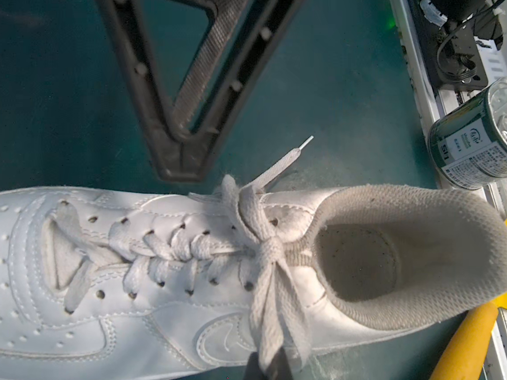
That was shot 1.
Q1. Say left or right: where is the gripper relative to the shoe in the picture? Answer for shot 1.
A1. Right.

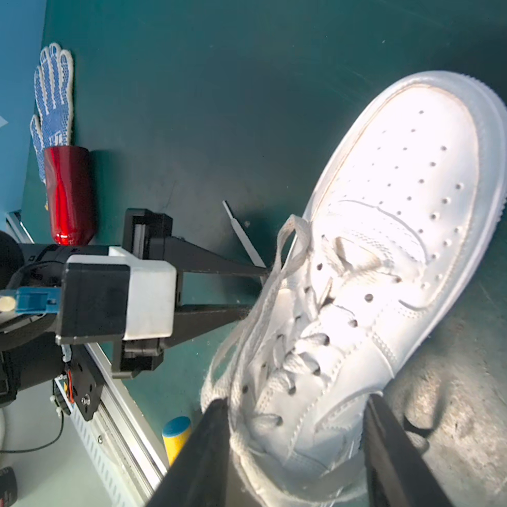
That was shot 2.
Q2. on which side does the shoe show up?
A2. Right.

